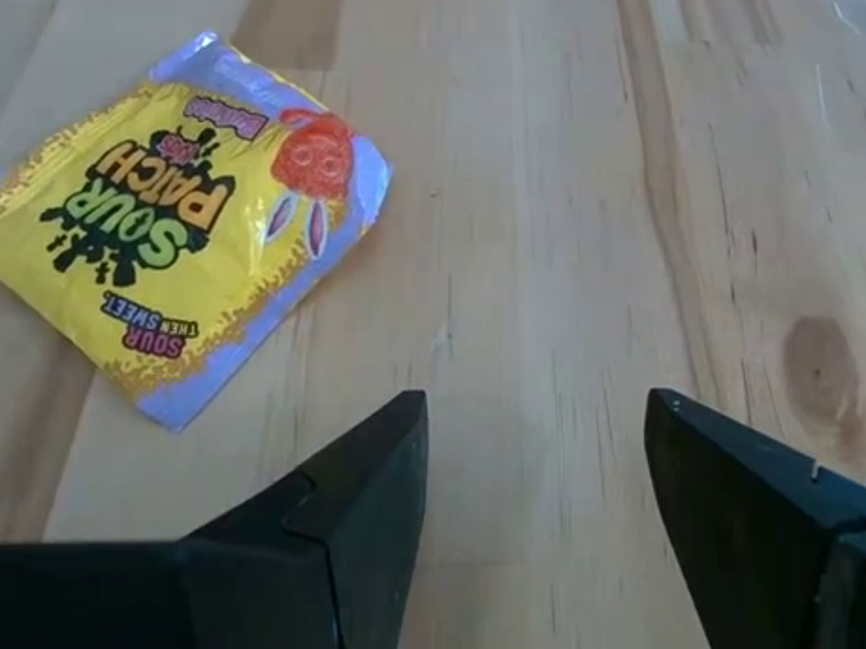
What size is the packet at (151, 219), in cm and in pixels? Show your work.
Real size ≈ 7.2 cm
Opposite edges: (54, 324), (282, 79)
Size in pixels = sqrt((282 - 54)^2 + (324 - 79)^2) = 335 px
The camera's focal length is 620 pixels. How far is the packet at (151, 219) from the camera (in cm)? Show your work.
Depth = focal length * real size / size in pixels = 620 * 7.2 / 335 = 13.3 cm
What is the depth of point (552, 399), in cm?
12.7
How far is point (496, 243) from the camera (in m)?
0.14
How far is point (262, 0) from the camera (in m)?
0.18
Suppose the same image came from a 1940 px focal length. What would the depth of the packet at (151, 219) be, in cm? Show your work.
Depth = focal length * real size / size in pixels = 1940 * 7.2 / 335 = 41.7 cm
